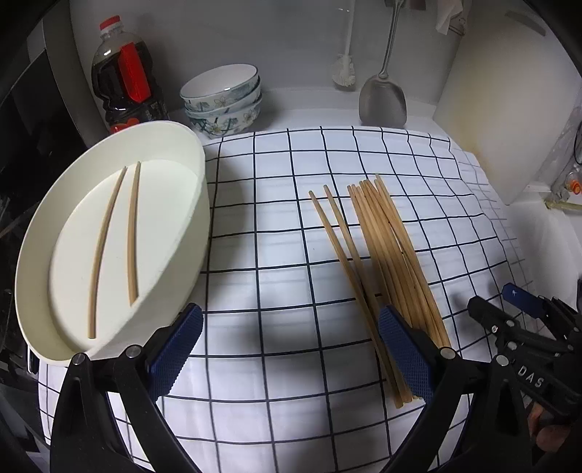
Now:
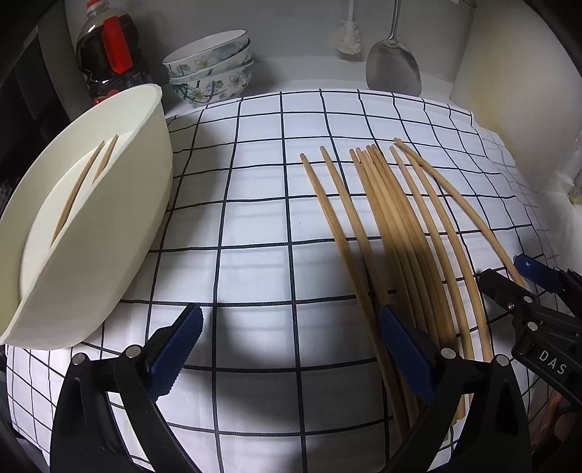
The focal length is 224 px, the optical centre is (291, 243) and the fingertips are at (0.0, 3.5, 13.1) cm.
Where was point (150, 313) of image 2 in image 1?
[206, 321]
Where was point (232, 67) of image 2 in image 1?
[246, 105]
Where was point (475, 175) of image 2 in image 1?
[448, 198]
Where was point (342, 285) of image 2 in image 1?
[346, 292]
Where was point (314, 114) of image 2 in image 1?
[317, 152]
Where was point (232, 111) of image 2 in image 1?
[248, 148]
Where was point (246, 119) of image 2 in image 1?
[261, 156]
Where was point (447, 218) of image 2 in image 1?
[421, 238]
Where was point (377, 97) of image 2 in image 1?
[368, 133]
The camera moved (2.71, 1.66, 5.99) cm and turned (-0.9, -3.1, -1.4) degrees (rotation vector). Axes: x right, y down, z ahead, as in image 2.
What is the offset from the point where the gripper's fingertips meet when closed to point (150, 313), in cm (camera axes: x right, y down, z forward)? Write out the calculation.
Match in image 1: (206, 321)
Lens distortion: too large to triangulate
Estimated depth ≈ 12.1 cm
Right of the camera ≈ -9.3 cm
Down from the camera ≈ 4.6 cm
Offset = (right, down, depth) - fingertips = (-9.3, 4.6, 12.1) - (0.0, 3.5, 13.1) = (-9.3, 1.1, -1.0) cm
Between the fingers? no
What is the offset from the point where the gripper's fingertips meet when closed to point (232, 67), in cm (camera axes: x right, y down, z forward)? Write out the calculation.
Match in image 1: (246, 105)
Lens distortion: too large to triangulate
Estimated depth ≈ 19.6 cm
Right of the camera ≈ -6.9 cm
Down from the camera ≈ -20.7 cm
Offset = (right, down, depth) - fingertips = (-6.9, -20.7, 19.6) - (0.0, 3.5, 13.1) = (-6.9, -24.2, 6.5) cm
Between the fingers? no
